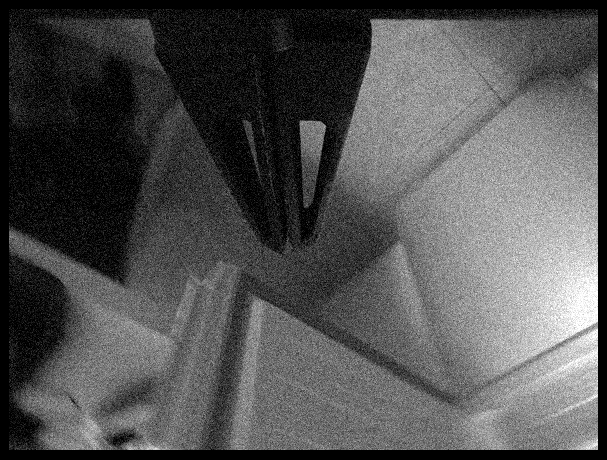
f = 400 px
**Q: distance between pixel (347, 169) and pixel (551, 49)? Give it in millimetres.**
671

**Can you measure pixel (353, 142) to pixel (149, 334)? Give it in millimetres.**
915

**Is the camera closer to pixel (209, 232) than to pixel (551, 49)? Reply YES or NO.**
NO

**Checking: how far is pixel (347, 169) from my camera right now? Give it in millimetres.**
1290

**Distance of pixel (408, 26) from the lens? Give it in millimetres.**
1034

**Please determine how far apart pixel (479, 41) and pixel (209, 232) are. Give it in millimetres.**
1060

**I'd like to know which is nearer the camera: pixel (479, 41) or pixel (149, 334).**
pixel (149, 334)

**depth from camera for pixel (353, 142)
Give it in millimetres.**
1230

